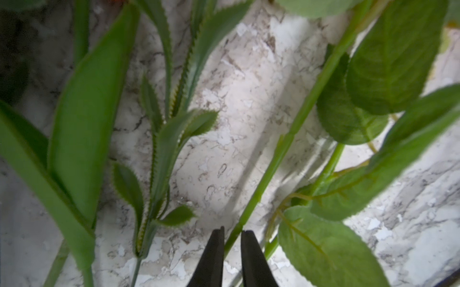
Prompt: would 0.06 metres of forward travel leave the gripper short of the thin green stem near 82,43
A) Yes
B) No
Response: B

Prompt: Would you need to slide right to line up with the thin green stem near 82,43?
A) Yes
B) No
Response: B

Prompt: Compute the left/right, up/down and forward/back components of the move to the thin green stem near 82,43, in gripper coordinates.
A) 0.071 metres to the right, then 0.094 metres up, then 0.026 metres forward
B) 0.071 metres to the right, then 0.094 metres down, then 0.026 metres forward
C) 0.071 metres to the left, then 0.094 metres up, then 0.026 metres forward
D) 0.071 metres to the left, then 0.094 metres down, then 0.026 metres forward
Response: C

